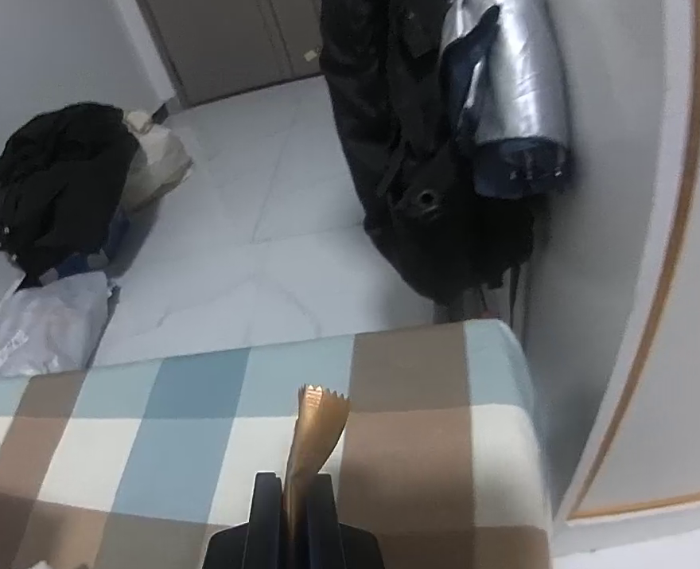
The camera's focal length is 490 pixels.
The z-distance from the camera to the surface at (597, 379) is 12.5 inches.
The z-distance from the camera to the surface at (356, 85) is 14.6 inches.
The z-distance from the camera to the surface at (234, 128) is 74.9 inches.
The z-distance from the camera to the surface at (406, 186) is 15.5 inches.
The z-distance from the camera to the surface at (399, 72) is 13.8 inches.
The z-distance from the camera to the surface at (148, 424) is 10.4 inches.
